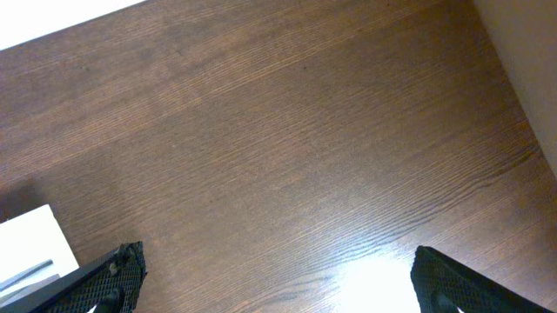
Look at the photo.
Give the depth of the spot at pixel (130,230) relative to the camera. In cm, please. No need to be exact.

34 centimeters

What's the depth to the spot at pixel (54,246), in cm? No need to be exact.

27 centimeters

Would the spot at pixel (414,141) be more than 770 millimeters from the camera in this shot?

no

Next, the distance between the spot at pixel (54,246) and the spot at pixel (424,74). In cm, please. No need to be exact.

49 centimeters

